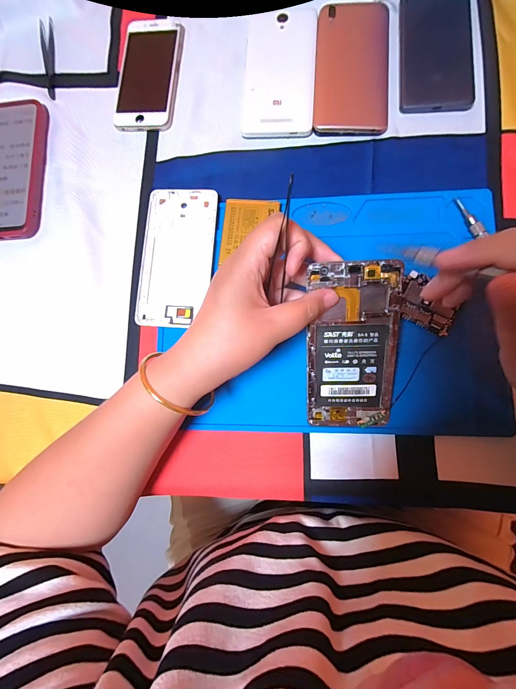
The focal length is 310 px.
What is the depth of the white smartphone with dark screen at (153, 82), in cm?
34.3
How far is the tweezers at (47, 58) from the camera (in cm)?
36.7
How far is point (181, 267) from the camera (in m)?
0.306
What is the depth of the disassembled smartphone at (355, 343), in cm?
24.7
